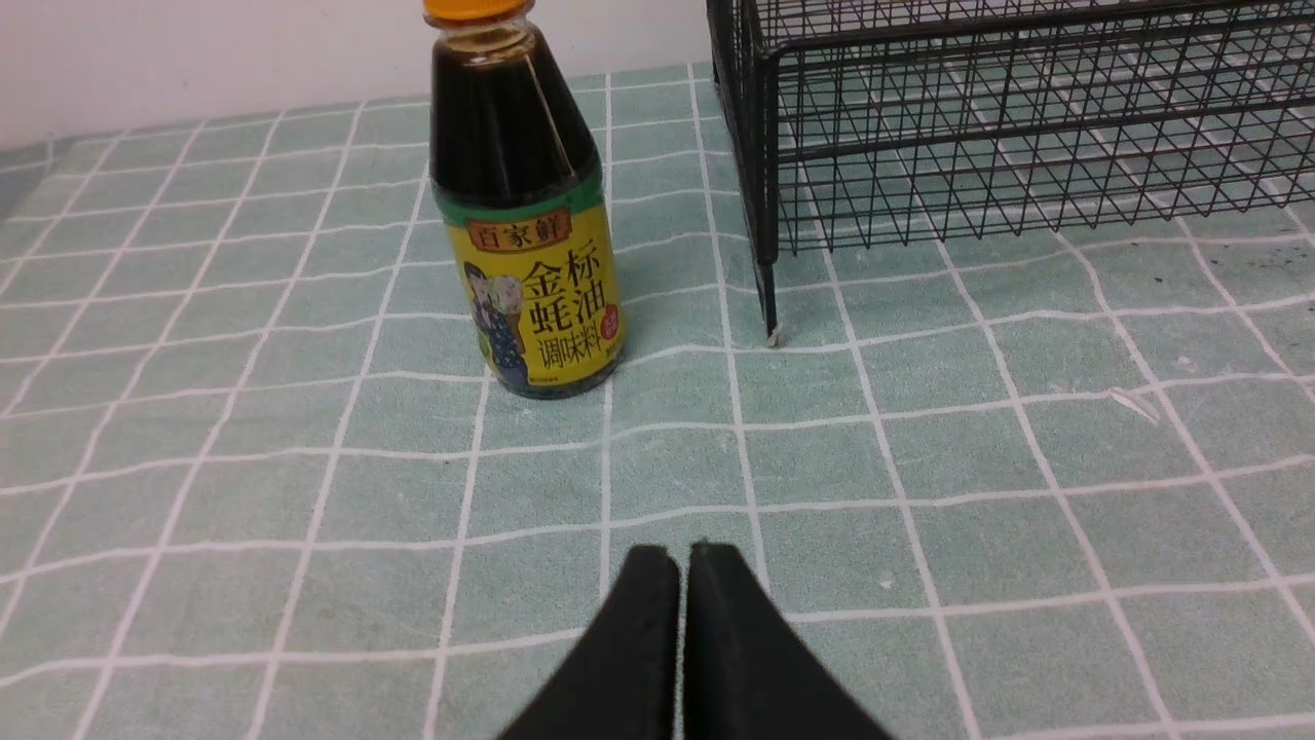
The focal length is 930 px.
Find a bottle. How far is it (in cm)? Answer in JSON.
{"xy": [529, 237], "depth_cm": 28.9}
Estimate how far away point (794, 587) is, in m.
0.27
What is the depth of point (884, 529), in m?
0.29
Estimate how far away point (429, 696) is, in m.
0.26
